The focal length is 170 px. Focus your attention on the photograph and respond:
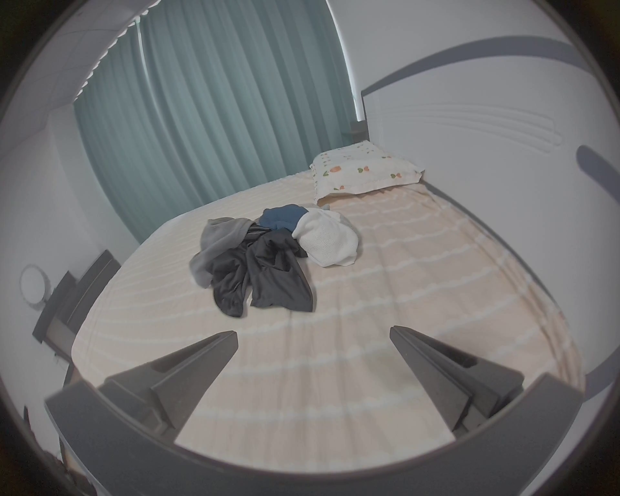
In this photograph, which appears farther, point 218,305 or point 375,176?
point 375,176

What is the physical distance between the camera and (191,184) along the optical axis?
147.8 centimetres

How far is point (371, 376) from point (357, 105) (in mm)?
1613

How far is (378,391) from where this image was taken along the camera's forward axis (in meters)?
0.172

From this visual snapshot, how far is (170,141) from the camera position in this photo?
3.816ft

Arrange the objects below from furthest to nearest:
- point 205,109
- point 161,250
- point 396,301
point 205,109
point 161,250
point 396,301

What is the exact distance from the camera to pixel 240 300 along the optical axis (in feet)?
1.153

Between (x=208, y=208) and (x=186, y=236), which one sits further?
(x=208, y=208)

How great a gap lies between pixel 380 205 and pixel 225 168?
150.2cm

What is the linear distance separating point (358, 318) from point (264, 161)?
5.028 ft

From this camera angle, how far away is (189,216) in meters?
1.175

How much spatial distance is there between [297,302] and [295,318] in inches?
1.28

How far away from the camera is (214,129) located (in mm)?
1171

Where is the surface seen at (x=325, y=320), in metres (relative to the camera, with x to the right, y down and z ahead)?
(0.029, 0.128, 0.282)

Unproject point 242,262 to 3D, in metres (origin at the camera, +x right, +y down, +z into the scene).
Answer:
(-0.162, 0.036, 0.387)

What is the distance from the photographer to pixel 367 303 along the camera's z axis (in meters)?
0.283

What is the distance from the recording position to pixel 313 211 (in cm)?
37.1

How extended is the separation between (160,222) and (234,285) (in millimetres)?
2308

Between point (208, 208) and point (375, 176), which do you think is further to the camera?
point (208, 208)

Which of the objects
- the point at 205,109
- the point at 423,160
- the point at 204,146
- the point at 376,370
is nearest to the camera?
the point at 376,370

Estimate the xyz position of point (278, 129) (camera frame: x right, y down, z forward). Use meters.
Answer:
(-0.265, -1.003, 1.224)

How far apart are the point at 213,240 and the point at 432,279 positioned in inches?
20.68

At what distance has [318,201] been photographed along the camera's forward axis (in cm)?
61.6
